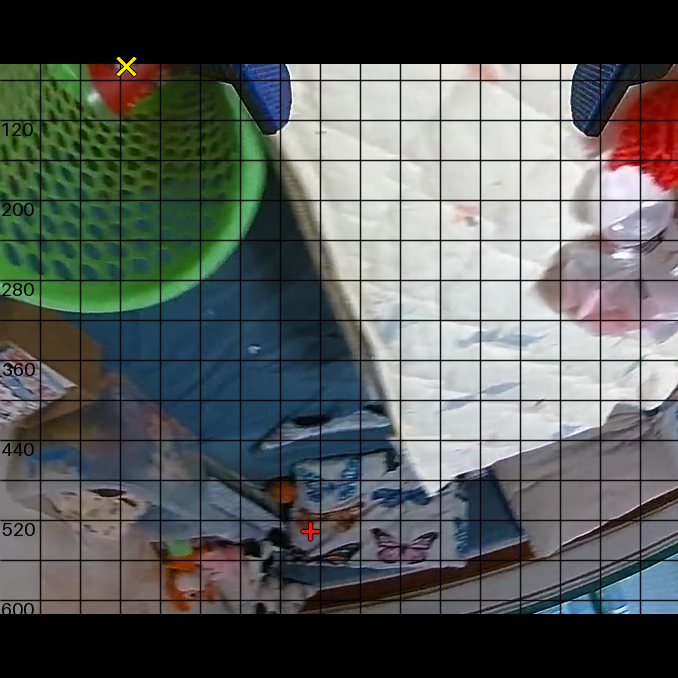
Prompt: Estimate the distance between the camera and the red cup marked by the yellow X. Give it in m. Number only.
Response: 0.352

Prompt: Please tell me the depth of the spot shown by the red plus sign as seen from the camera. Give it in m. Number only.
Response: 1.592

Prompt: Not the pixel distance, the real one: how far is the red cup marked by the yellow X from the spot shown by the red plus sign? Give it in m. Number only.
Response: 1.519

